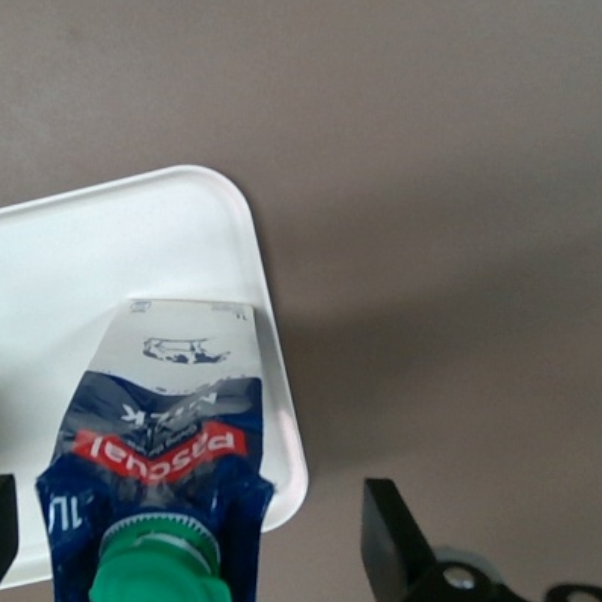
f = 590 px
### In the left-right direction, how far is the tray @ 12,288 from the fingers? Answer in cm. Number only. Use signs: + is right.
-11.1

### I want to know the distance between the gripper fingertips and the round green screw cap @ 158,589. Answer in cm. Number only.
2.7

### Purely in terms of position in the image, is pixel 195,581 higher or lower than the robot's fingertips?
Lower.

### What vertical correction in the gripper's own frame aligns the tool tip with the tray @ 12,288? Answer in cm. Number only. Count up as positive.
3.5

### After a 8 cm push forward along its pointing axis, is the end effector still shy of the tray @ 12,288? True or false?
True.

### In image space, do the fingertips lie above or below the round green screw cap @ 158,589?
Above.

